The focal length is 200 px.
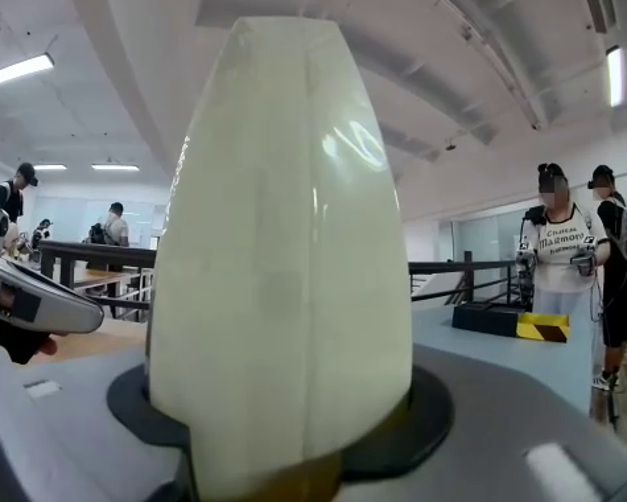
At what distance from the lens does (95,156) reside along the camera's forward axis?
298.9 centimetres

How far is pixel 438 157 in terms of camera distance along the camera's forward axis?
447.4 centimetres

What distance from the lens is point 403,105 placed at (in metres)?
2.863

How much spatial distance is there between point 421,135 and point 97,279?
219.80 inches

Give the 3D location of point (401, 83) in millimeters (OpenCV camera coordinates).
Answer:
(1391, -2332, 2255)

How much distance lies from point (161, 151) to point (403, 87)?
3383mm

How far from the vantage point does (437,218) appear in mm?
4761

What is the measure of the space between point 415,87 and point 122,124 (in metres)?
5.562

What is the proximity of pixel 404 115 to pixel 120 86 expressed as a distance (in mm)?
4161

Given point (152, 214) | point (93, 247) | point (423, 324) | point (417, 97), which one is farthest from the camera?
point (152, 214)

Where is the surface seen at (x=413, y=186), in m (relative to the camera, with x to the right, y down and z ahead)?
(2.830, -1.697, 5.217)

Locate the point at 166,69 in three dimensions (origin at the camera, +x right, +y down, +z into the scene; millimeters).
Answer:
(-1272, -1645, 1053)

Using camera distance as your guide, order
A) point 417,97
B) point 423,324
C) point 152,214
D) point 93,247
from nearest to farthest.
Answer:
point 93,247, point 423,324, point 417,97, point 152,214

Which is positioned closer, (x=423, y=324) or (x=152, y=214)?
(x=423, y=324)

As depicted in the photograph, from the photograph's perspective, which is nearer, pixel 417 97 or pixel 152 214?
pixel 417 97

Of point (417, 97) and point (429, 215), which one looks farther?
point (429, 215)

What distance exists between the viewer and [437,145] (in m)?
4.053

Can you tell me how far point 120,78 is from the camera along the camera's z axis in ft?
2.162

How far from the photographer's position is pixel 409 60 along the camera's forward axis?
191.4cm

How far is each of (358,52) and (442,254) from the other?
4.915m

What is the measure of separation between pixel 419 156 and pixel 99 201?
855.7 cm

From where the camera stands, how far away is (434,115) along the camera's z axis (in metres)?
3.034

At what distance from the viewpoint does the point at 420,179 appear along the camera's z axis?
5.021m
